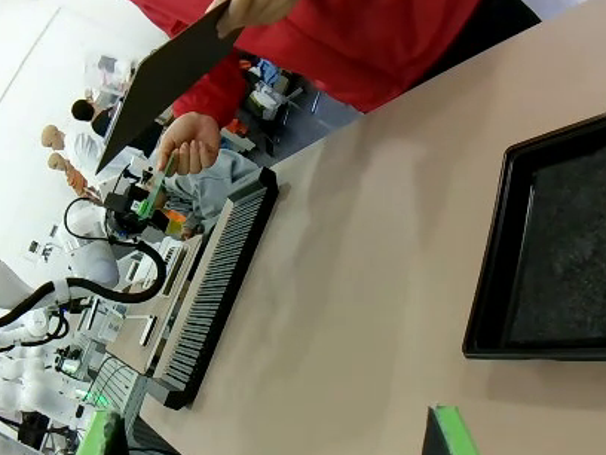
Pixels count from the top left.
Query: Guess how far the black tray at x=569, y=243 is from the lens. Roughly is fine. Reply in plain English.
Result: The photo places the black tray at x=569, y=243 at a depth of 0.4 meters.
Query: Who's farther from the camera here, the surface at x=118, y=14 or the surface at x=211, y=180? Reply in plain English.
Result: When the surface at x=118, y=14 and the surface at x=211, y=180 are compared by camera distance, the farther is the surface at x=118, y=14.
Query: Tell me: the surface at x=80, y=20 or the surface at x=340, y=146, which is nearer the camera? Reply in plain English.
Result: Checking the surface at x=80, y=20 against the surface at x=340, y=146, the one with less depth is the surface at x=340, y=146.
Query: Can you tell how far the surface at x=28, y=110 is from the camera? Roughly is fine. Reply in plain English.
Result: The surface at x=28, y=110 has a depth from the camera of 5.0 meters.
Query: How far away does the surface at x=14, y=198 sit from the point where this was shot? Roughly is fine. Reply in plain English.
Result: The surface at x=14, y=198 is at a depth of 4.8 meters.
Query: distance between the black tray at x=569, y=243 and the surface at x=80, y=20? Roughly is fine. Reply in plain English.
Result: The segment joining the black tray at x=569, y=243 and the surface at x=80, y=20 has a length of 6.2 meters.
